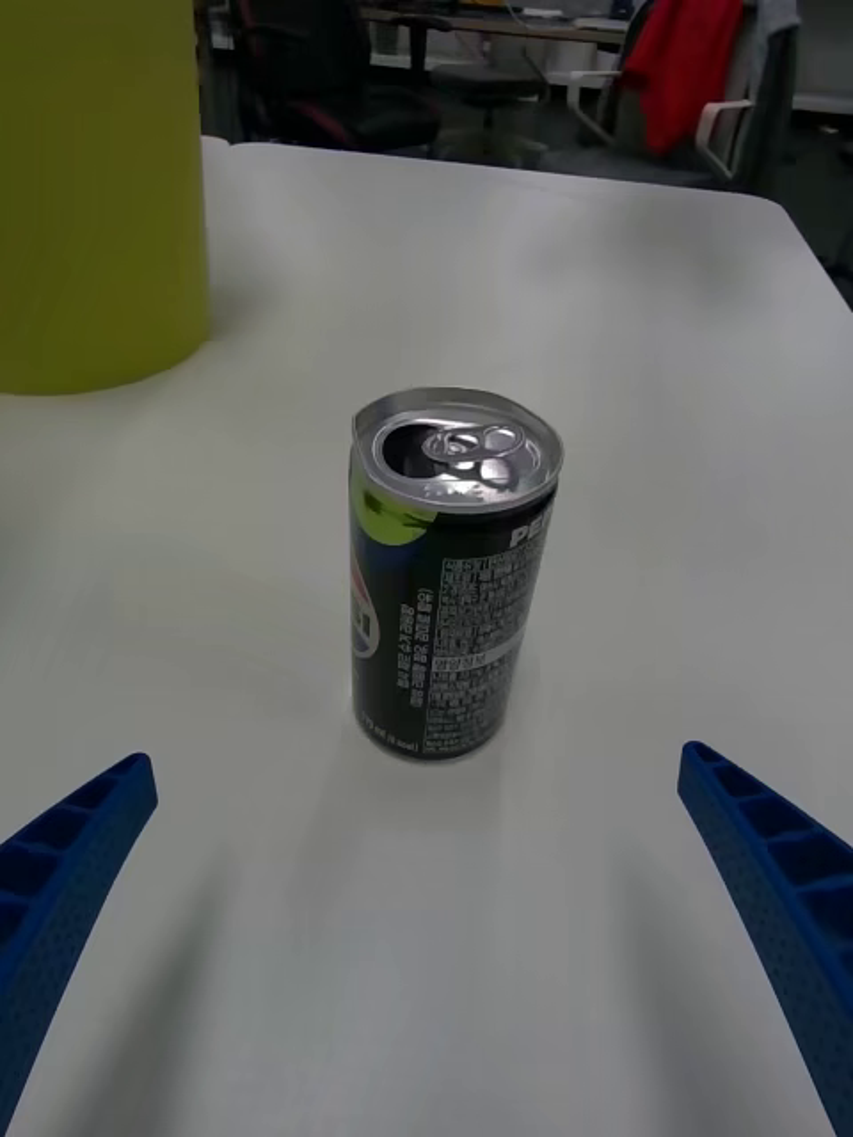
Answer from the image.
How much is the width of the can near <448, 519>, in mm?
About 48 mm
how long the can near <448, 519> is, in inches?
About 4.4 in
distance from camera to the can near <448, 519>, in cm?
About 15.4 cm
